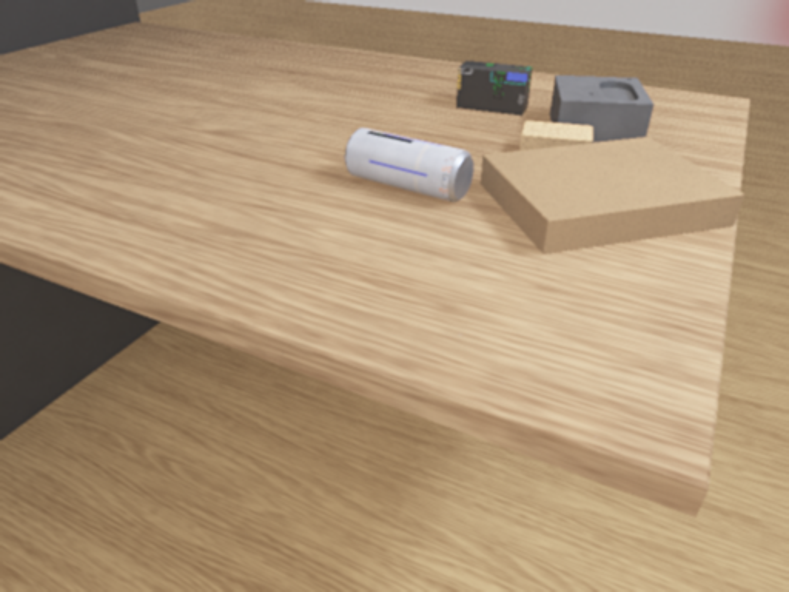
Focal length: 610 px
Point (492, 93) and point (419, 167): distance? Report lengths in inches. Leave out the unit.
12.0
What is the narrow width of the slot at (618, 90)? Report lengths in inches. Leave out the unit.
1.7
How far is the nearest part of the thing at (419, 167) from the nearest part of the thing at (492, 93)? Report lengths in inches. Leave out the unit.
9.4
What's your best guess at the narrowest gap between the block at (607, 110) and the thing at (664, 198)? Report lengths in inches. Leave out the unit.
2.4
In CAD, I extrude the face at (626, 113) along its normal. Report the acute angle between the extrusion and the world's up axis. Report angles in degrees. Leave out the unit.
90
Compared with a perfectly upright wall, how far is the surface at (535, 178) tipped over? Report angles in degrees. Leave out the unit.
90
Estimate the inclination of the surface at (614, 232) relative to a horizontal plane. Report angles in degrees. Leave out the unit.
90
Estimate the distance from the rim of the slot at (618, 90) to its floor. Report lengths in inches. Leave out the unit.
0.3
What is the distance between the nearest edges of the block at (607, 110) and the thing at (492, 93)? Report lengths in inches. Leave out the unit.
1.3
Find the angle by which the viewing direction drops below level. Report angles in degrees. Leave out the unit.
35
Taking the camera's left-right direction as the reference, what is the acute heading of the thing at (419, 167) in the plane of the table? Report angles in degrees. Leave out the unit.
32
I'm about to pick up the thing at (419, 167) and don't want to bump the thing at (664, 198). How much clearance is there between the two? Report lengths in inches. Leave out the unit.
0.6
